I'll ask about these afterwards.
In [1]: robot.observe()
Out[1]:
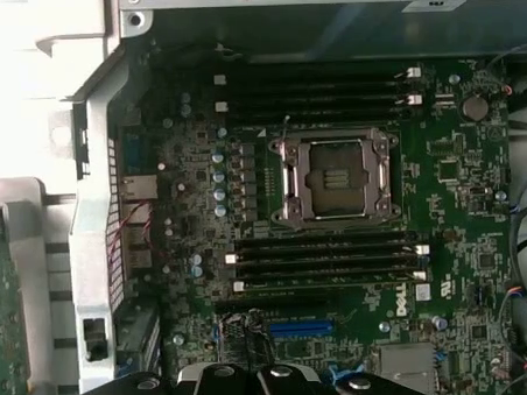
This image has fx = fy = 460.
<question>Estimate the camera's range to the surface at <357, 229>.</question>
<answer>371 mm.</answer>
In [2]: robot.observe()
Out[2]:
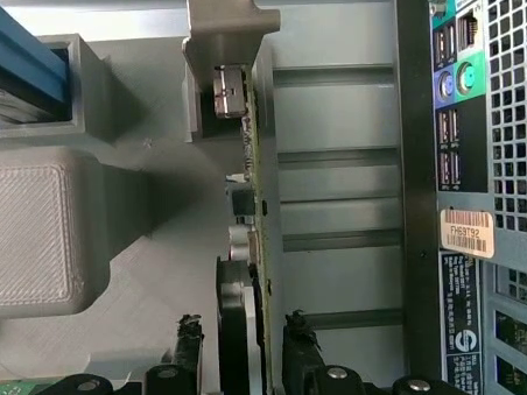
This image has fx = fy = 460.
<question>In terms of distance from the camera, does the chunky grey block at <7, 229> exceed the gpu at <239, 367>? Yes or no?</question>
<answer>No.</answer>
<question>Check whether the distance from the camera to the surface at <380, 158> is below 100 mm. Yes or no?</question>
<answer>No.</answer>
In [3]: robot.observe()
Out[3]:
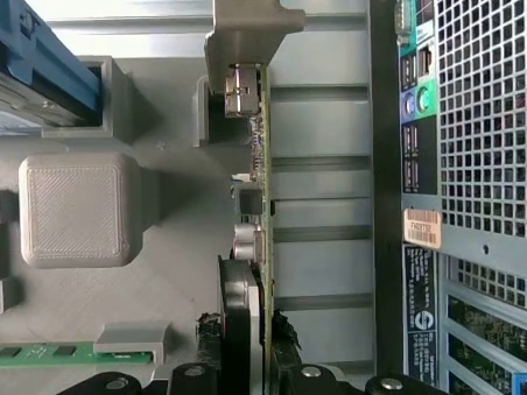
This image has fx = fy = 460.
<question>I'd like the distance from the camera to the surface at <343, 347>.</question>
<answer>269 mm.</answer>
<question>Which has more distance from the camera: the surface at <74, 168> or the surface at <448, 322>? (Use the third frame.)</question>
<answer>The surface at <448, 322>.</answer>
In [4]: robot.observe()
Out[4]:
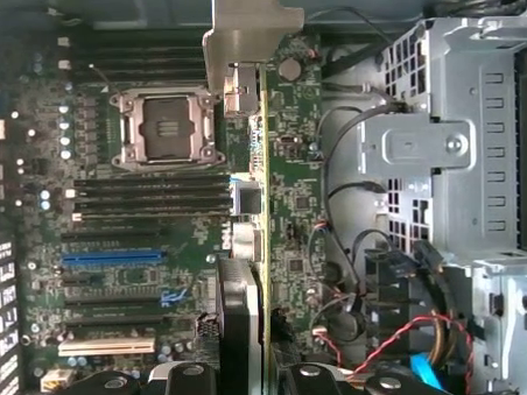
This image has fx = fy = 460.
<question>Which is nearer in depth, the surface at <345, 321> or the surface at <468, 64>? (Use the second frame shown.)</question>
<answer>The surface at <468, 64>.</answer>
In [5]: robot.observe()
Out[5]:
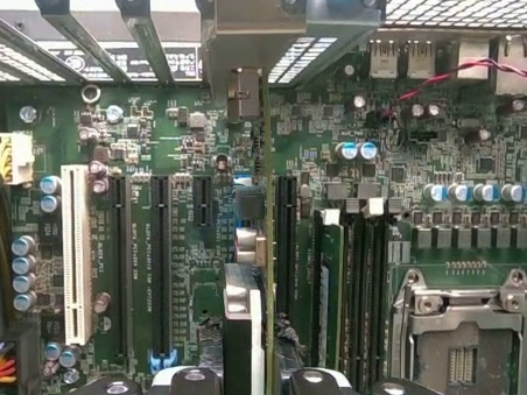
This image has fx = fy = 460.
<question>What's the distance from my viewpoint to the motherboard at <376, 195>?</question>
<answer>236 mm.</answer>
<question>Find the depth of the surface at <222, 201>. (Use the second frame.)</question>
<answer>216 mm.</answer>
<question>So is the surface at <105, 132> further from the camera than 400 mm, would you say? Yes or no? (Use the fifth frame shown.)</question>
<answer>No.</answer>
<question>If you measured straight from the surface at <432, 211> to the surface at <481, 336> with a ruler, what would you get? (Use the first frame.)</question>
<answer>110 mm.</answer>
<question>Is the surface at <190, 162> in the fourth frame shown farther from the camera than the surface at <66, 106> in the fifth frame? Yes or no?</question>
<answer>Yes.</answer>
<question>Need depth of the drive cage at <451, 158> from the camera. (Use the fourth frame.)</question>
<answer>365 mm.</answer>
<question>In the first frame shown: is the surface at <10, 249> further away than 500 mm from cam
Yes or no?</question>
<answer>No.</answer>
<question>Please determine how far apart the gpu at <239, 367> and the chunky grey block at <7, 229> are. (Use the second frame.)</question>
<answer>92 mm.</answer>
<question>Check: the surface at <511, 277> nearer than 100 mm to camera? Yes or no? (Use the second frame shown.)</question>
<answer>No.</answer>
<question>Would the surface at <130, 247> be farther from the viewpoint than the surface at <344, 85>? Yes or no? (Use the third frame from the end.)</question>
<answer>No.</answer>
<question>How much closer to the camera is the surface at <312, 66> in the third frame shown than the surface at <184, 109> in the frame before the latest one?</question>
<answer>151 mm.</answer>
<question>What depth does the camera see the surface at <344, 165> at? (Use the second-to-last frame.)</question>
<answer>446 mm.</answer>
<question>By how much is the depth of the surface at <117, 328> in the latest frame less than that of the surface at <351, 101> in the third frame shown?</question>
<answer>44 mm.</answer>
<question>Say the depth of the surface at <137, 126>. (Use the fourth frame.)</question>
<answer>406 mm.</answer>
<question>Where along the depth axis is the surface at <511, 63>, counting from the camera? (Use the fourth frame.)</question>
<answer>370 mm.</answer>
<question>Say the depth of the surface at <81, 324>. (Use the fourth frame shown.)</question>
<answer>405 mm.</answer>
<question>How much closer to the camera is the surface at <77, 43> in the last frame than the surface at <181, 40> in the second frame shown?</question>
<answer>70 mm.</answer>
